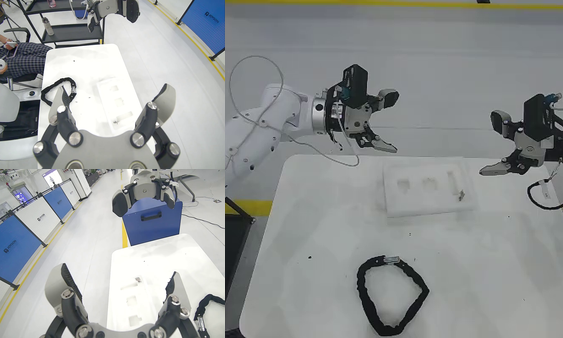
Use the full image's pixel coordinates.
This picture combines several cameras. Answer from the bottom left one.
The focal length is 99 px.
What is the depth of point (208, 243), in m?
1.32
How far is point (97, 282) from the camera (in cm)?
148.9
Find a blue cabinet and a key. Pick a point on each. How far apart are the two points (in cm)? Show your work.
Blue cabinet: pixel (152, 220), depth ≈ 71.1 cm
Key: pixel (138, 279), depth ≈ 54.6 cm
Offset in the image plane ≈ 42.9 cm
Depth offset = 71.1 - 54.6 = 16.5 cm
Distance = √(offset in the image plane² + depth offset²) = √(42.9² + 16.5²) = 46.0 cm
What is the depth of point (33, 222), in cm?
270.0
